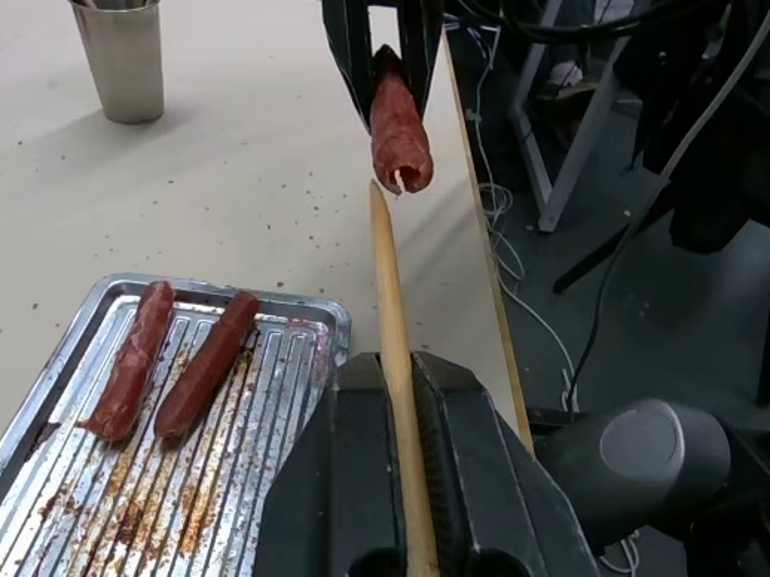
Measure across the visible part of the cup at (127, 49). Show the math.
Physical size ~ 5.3 cm
Opposite edges: (85, 51), (161, 49)
Size in the image = sqrt((161 - 85)**2 + (51 - 49)**2) = 76 px
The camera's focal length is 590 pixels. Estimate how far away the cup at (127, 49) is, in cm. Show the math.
Distance from the camera = focal length * physical size / size in the image = 590 * 5.3 / 76 = 41.1 cm
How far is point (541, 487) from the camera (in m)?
0.07
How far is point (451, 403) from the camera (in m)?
0.07
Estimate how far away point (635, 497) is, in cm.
39.8
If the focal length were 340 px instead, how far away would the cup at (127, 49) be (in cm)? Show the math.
Distance from the camera = focal length * physical size / size in the image = 340 * 5.3 / 76 = 23.7 cm
